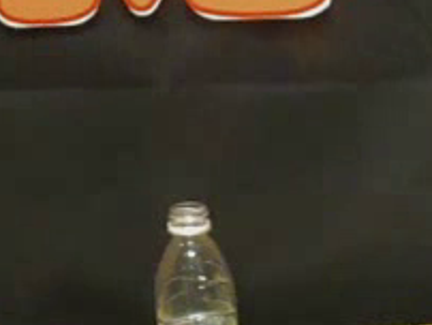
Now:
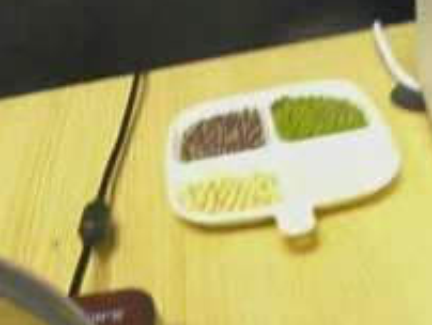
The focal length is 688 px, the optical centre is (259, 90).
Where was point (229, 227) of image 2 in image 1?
out of view
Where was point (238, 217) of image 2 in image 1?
out of view
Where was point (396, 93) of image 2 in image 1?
out of view
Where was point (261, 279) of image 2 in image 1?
out of view
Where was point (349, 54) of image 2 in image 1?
out of view
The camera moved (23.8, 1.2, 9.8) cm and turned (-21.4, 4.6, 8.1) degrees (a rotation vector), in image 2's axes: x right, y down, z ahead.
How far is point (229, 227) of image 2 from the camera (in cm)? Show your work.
Same point in image 1: out of view, so can't triangulate
Depth: about 42.5 cm
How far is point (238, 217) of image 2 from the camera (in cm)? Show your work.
Same point in image 1: out of view, so can't triangulate
Depth: about 41.8 cm
